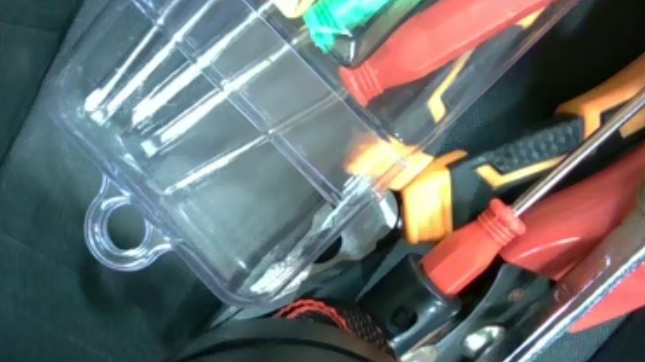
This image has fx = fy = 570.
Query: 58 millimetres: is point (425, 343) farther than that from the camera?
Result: Yes.
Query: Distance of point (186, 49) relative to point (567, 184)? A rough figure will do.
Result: approx 93 millimetres
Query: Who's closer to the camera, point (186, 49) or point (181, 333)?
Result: Point (186, 49) is closest.
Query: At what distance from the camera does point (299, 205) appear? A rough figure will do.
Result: The depth is 131 millimetres.
